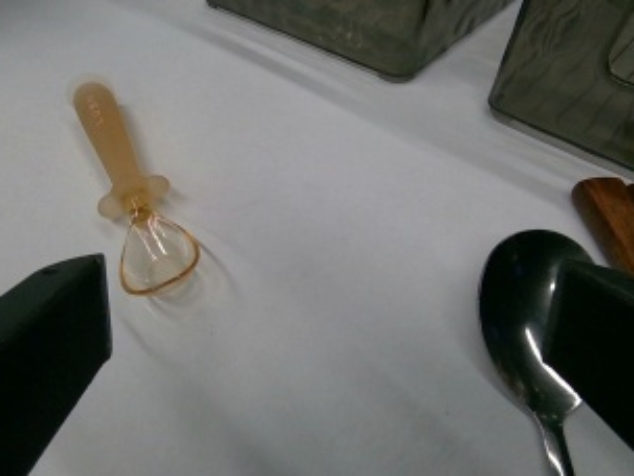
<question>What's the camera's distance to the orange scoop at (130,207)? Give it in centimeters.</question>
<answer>15.9</answer>
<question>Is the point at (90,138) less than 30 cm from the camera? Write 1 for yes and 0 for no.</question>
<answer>1</answer>
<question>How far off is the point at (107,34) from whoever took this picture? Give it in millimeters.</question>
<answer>254</answer>
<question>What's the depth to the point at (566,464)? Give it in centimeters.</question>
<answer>11.6</answer>
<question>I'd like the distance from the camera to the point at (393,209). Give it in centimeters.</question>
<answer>16.8</answer>
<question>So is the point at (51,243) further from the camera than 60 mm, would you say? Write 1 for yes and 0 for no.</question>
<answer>1</answer>
